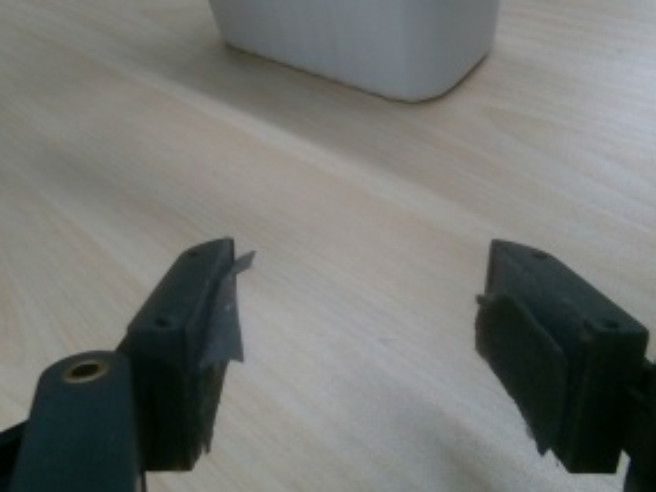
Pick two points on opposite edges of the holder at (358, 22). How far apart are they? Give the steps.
Actual size ≈ 14.1 cm
Opposite edges: (221, 32), (494, 32)
Size in the image = 494 - 221 = 273 px
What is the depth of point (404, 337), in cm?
15.4
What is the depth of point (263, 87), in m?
0.25
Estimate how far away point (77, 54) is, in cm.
31.0
